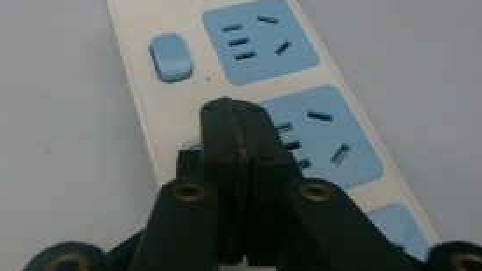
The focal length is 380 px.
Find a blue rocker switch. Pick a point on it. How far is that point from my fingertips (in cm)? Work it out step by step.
Where the fingertips would meet: pixel (226, 133), depth ~ 11.2 cm
Blue rocker switch: pixel (168, 58), depth ~ 12.7 cm
Ahead = object depth - fingertip depth = 12.7 - 11.2 = 1.5 cm
Right of the fingertips ~ -1.8 cm
Down from the fingertips ~ -2.4 cm
Total distance = sqrt(ahead**2 + right**2 + down**2) = sqrt(1.5**2 + (-1.8)**2 + (-2.4)**2) = 3.4 cm
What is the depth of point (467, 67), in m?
0.173
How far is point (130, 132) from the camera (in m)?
0.149
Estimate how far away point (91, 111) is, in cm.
15.2
